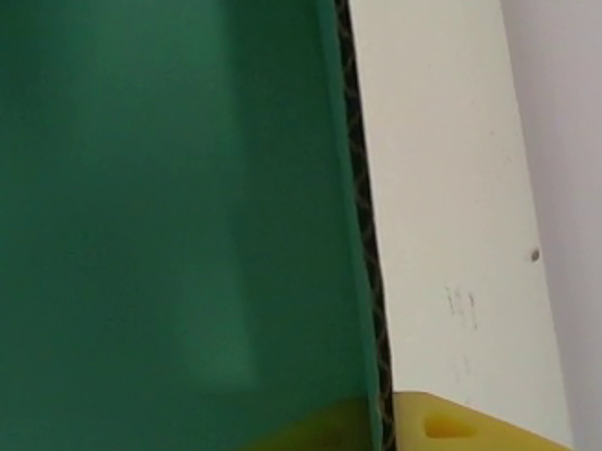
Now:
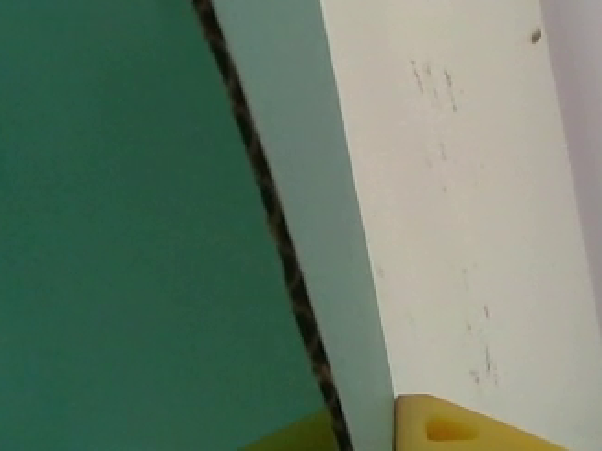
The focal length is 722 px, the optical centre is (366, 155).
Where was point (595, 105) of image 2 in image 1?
[588, 320]
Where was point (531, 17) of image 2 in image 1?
[530, 236]
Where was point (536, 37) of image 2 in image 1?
[535, 256]
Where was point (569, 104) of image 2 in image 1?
[564, 316]
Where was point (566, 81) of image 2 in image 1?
[561, 297]
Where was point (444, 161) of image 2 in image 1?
[468, 375]
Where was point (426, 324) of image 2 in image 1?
out of view
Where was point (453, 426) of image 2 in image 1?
on the gripper
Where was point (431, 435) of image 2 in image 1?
on the gripper
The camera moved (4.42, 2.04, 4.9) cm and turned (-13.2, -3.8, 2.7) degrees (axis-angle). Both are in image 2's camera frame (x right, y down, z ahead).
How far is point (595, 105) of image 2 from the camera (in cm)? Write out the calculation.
Match in image 1: (588, 320)
Lens distortion: small
With the camera's turn undone = (588, 320) rotated by (13.2, 3.8, -2.7) degrees = (639, 141)
Shift in x = 639 − 595 = 44 px
Pixels from centre = 639 − 366 = 273 px
Depth = (focal length × move right − pixels from centre × move ahead) ÷ shift = (722 × 4.42 − 273 × 4.9) ÷ 44 = (3191.24 − 1337.7) ÷ 44 = 1853.54 ÷ 44 = 42.1 cm
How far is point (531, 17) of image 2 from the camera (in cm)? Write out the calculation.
Match in image 1: (530, 236)
Lens distortion: small
With the camera's turn undone = (530, 236) rotated by (13.2, 3.8, -2.7) degrees = (582, 60)
Shift in x = 582 − 531 = 51 px
Pixels from centre = 582 − 366 = 216 px
Depth = (focal length × move right − pixels from centre × move ahead) ÷ shift = (722 × 4.42 − 216 × 4.9) ÷ 51 = (3191.24 − 1058.4) ÷ 51 = 2132.84 ÷ 51 = 41.8 cm
